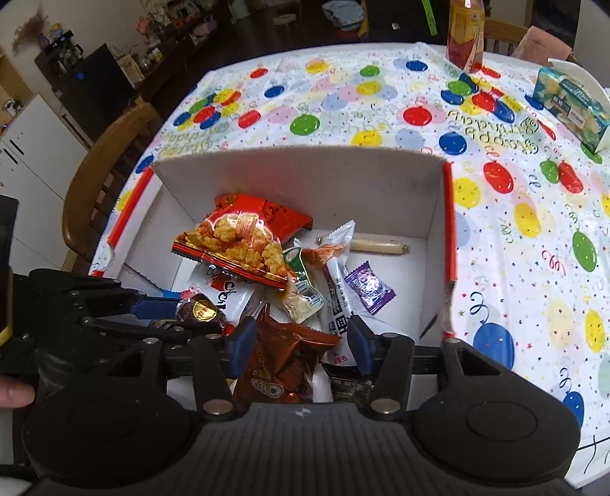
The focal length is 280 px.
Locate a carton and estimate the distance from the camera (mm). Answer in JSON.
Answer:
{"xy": [299, 171], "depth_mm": 232}

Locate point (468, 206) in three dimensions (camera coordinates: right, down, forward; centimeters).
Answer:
(18.2, -5.2, 27.1)

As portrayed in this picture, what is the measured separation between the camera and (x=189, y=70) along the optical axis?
8.112 ft

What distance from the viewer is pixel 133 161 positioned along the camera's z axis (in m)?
0.636

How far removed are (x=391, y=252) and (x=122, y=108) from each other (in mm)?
2465

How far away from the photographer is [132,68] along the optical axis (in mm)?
1791

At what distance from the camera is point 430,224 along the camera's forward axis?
0.244 metres

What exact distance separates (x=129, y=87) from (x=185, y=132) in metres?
2.148

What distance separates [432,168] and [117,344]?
23.1cm

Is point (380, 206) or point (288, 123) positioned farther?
point (288, 123)

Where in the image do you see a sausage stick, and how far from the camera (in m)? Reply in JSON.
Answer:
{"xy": [377, 246], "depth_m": 0.265}

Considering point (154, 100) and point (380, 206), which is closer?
point (380, 206)

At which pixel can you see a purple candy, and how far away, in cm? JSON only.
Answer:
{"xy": [368, 286], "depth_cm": 24.9}

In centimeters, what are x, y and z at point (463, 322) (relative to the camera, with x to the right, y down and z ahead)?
(14.4, 6.0, 22.1)

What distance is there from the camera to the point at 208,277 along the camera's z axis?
259 mm

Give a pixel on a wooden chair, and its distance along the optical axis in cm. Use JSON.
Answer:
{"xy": [99, 183], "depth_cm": 53.6}

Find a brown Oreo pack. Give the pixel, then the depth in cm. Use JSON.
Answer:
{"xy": [284, 362], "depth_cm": 18.9}

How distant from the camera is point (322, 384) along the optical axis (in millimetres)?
209

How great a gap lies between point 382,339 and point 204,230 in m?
0.172

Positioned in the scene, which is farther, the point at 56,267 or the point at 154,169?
the point at 56,267

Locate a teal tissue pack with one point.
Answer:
(572, 102)

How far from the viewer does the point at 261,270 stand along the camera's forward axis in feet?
0.742

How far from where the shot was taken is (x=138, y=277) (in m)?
0.257
